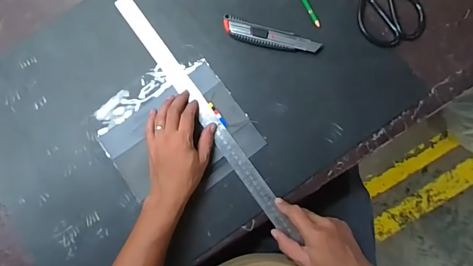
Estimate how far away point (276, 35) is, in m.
0.575
